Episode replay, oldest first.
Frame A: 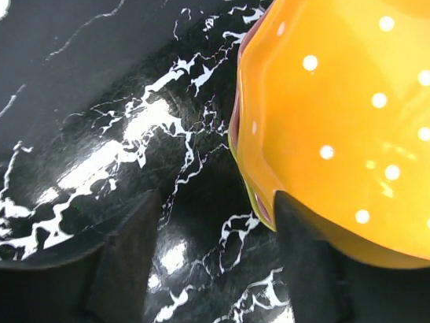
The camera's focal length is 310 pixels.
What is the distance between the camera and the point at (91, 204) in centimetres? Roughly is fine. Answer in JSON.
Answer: {"value_cm": 21}
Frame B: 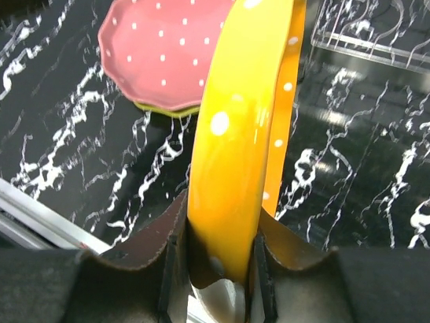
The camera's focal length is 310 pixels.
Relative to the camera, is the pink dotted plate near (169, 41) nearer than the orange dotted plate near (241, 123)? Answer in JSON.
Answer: {"value": false}
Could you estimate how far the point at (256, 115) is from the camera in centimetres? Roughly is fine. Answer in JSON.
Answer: {"value_cm": 9}
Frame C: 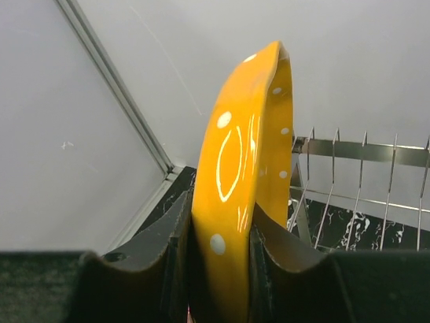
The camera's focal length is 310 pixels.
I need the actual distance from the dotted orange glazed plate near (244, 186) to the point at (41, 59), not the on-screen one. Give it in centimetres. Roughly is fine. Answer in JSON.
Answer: {"value_cm": 68}
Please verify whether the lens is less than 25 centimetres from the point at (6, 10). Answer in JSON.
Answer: {"value": false}
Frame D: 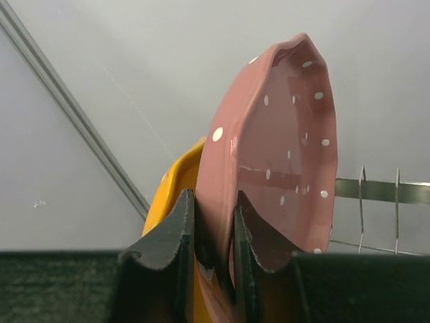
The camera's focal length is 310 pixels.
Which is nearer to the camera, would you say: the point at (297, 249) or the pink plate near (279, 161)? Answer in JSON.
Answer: {"value": "point at (297, 249)"}
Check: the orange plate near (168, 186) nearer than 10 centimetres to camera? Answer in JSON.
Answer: {"value": false}
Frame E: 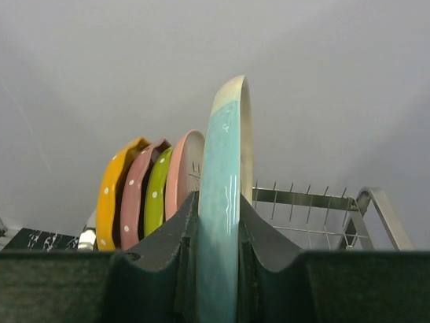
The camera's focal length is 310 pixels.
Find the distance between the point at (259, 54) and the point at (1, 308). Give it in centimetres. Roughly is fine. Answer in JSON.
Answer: {"value_cm": 54}
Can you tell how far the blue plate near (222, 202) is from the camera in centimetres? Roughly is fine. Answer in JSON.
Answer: {"value_cm": 11}
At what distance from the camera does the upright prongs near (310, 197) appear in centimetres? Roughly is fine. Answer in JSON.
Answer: {"value_cm": 52}
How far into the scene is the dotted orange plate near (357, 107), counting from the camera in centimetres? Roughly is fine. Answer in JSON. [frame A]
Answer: {"value_cm": 17}
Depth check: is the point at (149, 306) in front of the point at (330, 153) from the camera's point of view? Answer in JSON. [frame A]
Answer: {"value": false}
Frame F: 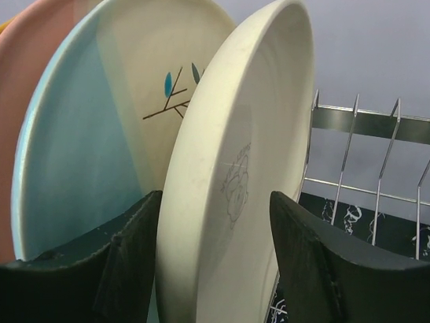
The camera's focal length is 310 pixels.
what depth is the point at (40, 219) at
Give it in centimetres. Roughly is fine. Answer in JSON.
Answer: {"value_cm": 10}
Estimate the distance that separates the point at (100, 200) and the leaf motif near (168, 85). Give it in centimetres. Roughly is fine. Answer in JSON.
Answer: {"value_cm": 7}
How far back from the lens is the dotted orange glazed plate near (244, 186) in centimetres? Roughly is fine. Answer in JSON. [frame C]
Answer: {"value_cm": 10}
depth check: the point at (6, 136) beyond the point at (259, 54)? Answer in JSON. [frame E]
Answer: {"value": true}
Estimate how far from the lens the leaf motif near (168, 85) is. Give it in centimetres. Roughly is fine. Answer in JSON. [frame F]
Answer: {"value_cm": 16}
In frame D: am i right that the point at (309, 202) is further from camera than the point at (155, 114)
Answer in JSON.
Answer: {"value": false}
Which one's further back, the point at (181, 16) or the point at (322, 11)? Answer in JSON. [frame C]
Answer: {"value": "point at (181, 16)"}
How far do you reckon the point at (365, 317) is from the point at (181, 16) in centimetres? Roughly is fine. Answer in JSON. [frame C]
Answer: {"value_cm": 56}
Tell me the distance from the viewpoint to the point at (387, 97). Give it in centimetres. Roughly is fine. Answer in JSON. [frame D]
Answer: {"value_cm": 36}
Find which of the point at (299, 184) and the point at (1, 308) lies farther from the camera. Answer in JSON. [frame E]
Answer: {"value": "point at (299, 184)"}
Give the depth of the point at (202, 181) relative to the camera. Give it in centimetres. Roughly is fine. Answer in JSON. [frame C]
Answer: {"value_cm": 11}
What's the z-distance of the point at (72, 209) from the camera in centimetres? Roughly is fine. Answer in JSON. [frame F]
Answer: {"value_cm": 11}
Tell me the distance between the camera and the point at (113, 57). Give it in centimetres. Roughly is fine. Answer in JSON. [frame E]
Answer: {"value_cm": 57}
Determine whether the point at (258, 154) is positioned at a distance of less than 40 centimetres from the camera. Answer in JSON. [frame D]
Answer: {"value": true}
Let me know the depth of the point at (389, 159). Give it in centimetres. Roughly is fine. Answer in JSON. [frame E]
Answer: {"value_cm": 59}
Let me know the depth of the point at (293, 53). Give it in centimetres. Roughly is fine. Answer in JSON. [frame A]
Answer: {"value_cm": 16}
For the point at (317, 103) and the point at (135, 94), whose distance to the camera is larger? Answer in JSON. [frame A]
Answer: {"value": "point at (135, 94)"}
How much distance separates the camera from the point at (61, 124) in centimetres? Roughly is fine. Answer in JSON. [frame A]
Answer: {"value_cm": 21}
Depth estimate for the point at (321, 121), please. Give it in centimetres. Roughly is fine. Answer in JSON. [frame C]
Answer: {"value_cm": 54}
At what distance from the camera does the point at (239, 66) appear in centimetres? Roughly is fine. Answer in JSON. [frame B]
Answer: {"value_cm": 9}
